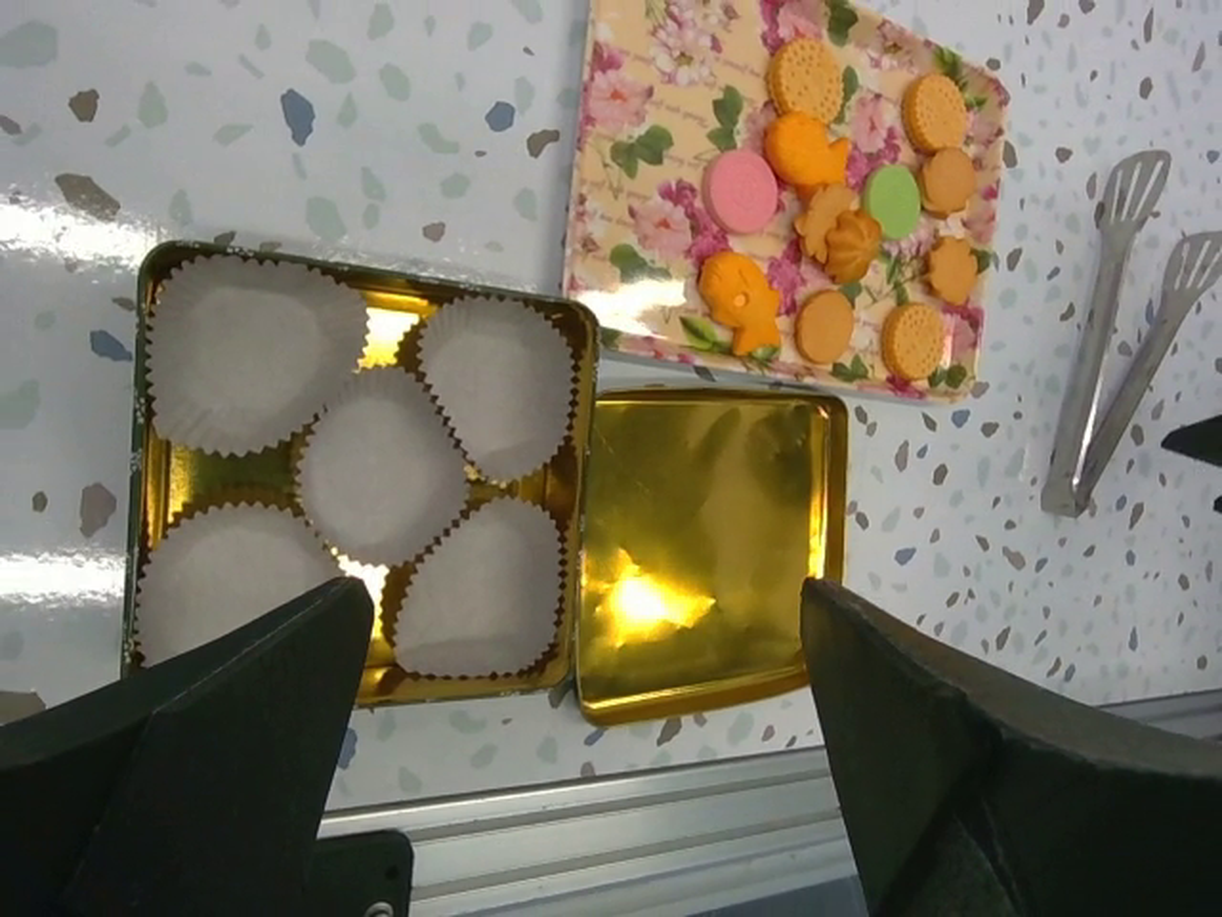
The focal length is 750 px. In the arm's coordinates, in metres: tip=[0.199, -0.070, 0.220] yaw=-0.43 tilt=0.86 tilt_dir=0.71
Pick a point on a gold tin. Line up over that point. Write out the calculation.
Gold tin: pixel (715, 488)
Spot straight below the gripper: (405, 489)
Offset right in the picture ≈ 0.173 m
Offset up in the picture ≈ -0.011 m
Picture right, in the arm's axes = (cos(yaw), sin(yaw)) = (cos(-0.43), sin(-0.43)) = (0.909, -0.417)
Picture up, in the arm's axes = (-sin(yaw), cos(yaw)) = (0.417, 0.909)
Move = offset right × picture right + offset up × picture up = 0.173 × (0.909, -0.417) + (-0.011) × (0.417, 0.909) = (0.153, -0.082) m
Goal = tip + move = (0.199, -0.070) + (0.153, -0.082) = (0.352, -0.152) m
Distance to move = √(0.153² + (-0.082)²) = 0.174 m
Lined up before the move (within 0.02 m)? 0.174 ≥ 0.02, so no
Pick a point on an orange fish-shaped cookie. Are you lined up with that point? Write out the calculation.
Orange fish-shaped cookie: pixel (736, 291)
Spot straight below the gripper: (405, 489)
Offset right in the picture ≈ 0.172 m
Offset up in the picture ≈ 0.094 m
Picture right, in the arm's axes = (cos(yaw), sin(yaw)) = (cos(-0.43), sin(-0.43)) = (0.909, -0.417)
Picture up, in the arm's axes = (-sin(yaw), cos(yaw)) = (0.417, 0.909)
Move = offset right × picture right + offset up × picture up = 0.172 × (0.909, -0.417) + 0.094 × (0.417, 0.909) = (0.196, 0.014) m
Goal = tip + move = (0.199, -0.070) + (0.196, 0.014) = (0.395, -0.056) m
Distance to move = √(0.196² + 0.014²) = 0.196 m
Lined up (within 0.02 m)? 0.196 ≥ 0.02, so no
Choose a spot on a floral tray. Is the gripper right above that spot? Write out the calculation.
Floral tray: pixel (673, 86)
Spot straight below the gripper: (405, 489)
Offset right in the picture ≈ 0.141 m
Offset up in the picture ≈ 0.198 m
Picture right, in the arm's axes = (cos(yaw), sin(yaw)) = (cos(-0.43), sin(-0.43)) = (0.909, -0.417)
Picture up, in the arm's axes = (-sin(yaw), cos(yaw)) = (0.417, 0.909)
Move = offset right × picture right + offset up × picture up = 0.141 × (0.909, -0.417) + 0.198 × (0.417, 0.909) = (0.211, 0.121) m
Goal = tip + move = (0.199, -0.070) + (0.211, 0.121) = (0.410, 0.051) m
Distance to move = √(0.211² + 0.121²) = 0.243 m
Lined up (within 0.02 m)? 0.243 ≥ 0.02, so no
